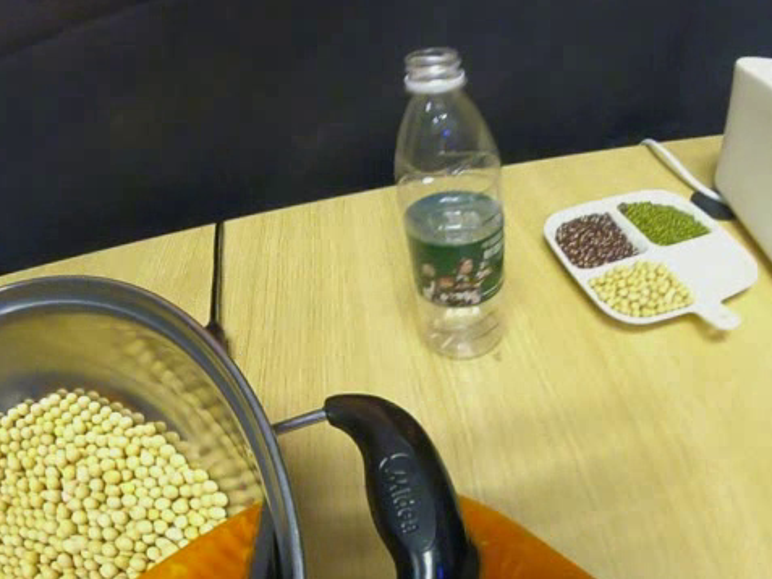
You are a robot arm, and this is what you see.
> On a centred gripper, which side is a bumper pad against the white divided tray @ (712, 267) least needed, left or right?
left
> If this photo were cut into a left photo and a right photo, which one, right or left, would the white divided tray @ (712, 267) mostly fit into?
right
